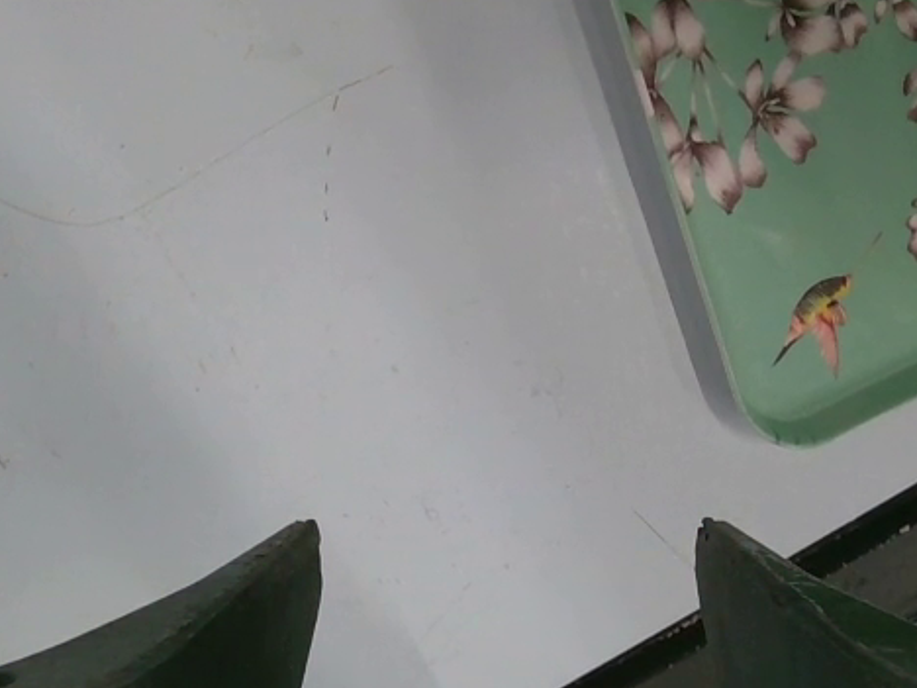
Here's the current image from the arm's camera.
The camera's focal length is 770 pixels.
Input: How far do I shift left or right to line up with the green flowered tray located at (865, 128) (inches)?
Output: right: 6.9
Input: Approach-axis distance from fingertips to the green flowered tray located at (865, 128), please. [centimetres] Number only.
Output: 27.6
